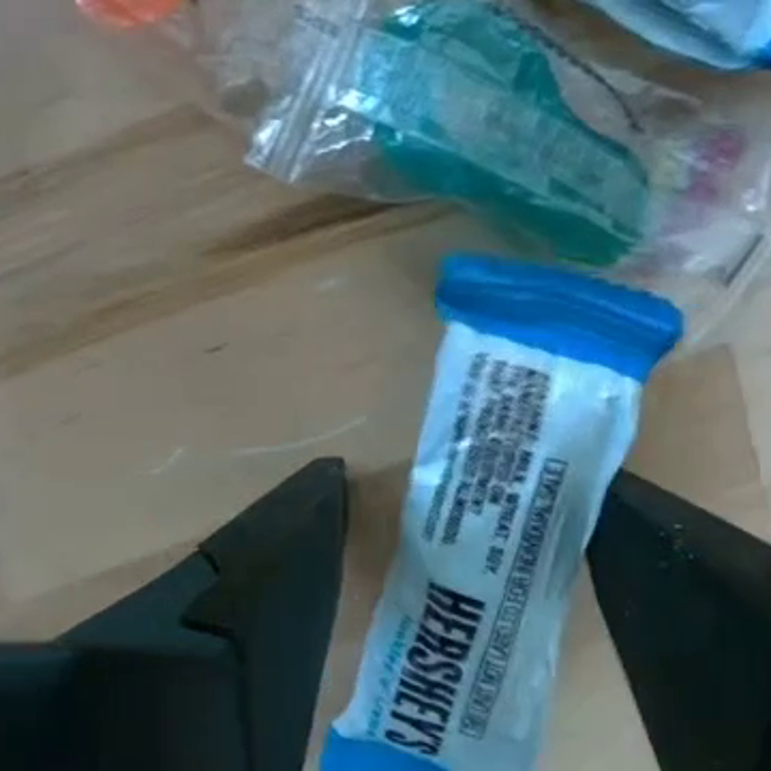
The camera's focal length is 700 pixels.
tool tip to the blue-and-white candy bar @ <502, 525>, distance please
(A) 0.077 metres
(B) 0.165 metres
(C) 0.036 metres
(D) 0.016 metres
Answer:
(D) 0.016 metres
